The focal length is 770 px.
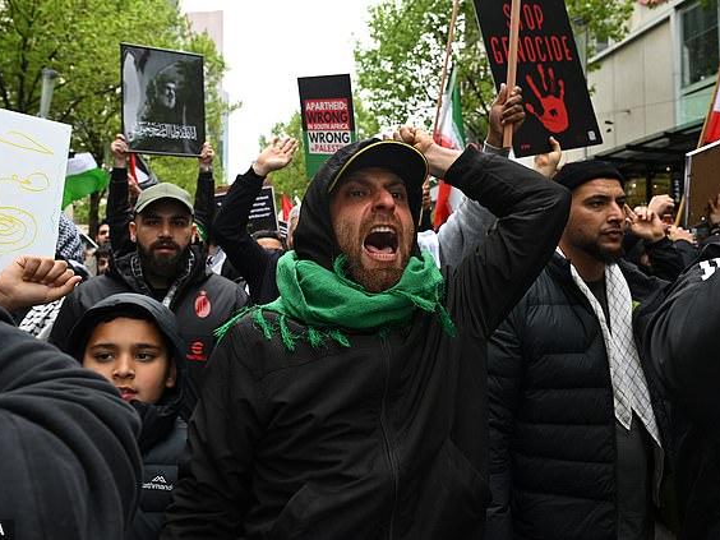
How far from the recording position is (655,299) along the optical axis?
10.3 feet

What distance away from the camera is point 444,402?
2136 mm

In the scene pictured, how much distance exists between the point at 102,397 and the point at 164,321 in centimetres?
170

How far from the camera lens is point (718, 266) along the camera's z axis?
1640mm

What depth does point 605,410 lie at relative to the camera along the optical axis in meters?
2.94

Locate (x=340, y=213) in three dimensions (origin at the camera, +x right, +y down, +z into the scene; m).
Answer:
(-0.06, -0.18, 2.48)

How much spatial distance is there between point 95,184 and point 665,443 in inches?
241

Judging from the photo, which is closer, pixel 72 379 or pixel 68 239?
pixel 72 379

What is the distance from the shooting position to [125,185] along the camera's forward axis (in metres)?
4.87

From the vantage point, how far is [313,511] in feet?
6.38

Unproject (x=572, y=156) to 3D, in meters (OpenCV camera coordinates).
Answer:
(5.73, -3.07, 20.94)

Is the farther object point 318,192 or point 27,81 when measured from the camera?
point 27,81

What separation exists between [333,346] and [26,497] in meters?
1.29

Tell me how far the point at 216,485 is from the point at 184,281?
199 cm

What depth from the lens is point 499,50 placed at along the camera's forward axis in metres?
3.85

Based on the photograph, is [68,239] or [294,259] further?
[68,239]

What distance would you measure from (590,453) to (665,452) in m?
0.33

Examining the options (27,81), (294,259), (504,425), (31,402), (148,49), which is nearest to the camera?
(31,402)

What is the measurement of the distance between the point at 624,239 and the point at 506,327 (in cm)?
262

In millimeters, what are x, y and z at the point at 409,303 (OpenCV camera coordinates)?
(139, 94, 2200)

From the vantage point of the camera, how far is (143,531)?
222 cm

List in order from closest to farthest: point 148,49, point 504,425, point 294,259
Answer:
point 294,259 → point 504,425 → point 148,49

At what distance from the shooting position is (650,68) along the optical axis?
18284mm
